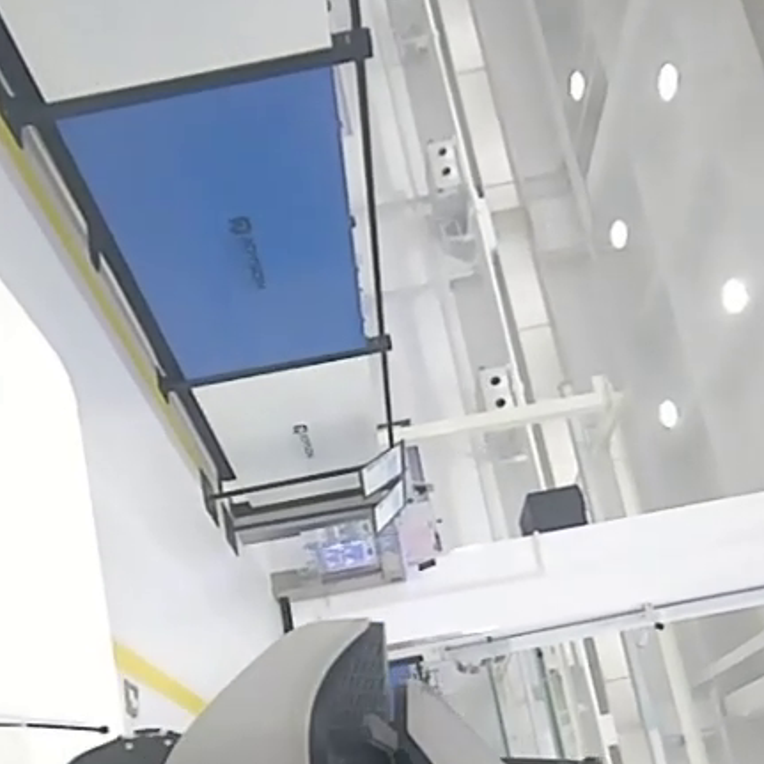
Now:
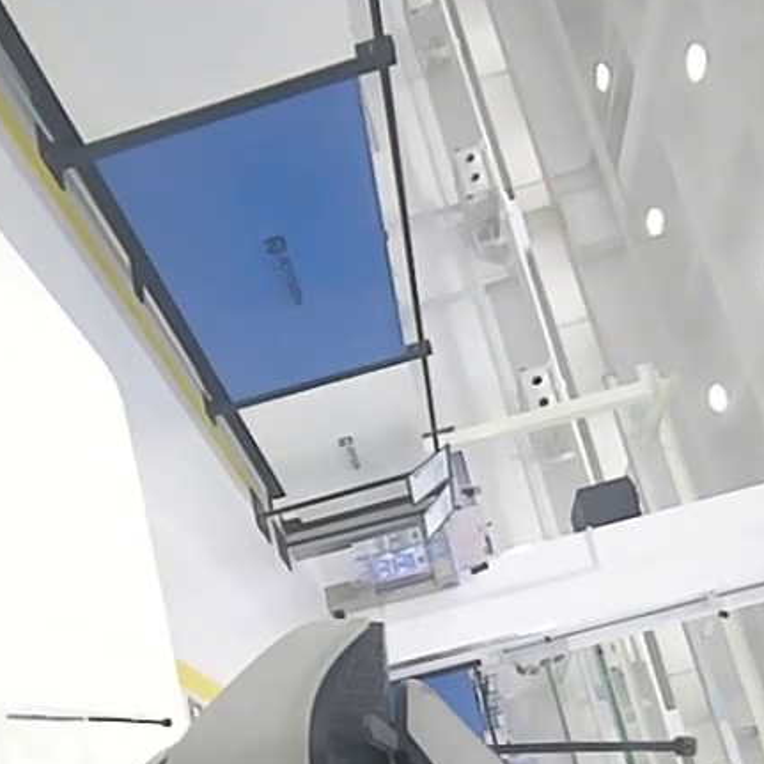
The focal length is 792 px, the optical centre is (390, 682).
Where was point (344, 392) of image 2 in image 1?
[301, 380]
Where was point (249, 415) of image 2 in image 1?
[202, 394]
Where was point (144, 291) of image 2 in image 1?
[101, 260]
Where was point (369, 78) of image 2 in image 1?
[344, 67]
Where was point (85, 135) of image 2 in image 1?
[48, 94]
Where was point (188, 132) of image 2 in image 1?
[156, 102]
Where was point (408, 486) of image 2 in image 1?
[361, 479]
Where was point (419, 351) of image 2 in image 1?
[379, 345]
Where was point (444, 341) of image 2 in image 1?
[405, 334]
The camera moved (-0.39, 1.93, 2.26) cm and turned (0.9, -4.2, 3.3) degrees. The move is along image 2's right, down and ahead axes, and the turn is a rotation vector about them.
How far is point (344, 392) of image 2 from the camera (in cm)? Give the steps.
Match in image 1: (301, 380)
Lens distortion: small
Without the rotation = (301, 380) rotated by (-0.9, 4.2, -3.3) degrees = (343, 400)
Parallax in y = 400 - 392 = 8 px, too small to triangulate
Depth ≈ 338.7 cm
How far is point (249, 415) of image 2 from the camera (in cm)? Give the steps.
Match in image 1: (202, 394)
Lens distortion: small
Without the rotation = (202, 394) rotated by (-0.9, 4.2, -3.3) degrees = (248, 422)
Parallax in y = 422 - 415 = 7 px, too small to triangulate
Depth ≈ 341.3 cm
